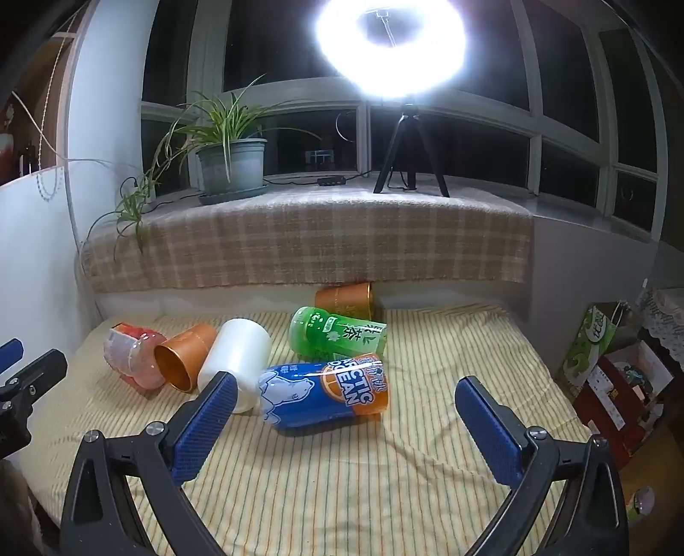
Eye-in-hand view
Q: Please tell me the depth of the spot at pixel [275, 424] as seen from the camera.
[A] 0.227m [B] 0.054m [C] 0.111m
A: A
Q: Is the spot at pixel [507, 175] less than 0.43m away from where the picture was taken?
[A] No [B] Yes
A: A
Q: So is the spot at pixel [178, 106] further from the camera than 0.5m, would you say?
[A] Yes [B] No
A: A
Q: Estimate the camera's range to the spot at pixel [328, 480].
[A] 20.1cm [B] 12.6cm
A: A
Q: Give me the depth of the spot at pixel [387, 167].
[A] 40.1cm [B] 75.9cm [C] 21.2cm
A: A
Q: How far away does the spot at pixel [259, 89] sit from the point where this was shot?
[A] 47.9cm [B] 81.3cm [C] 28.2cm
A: B
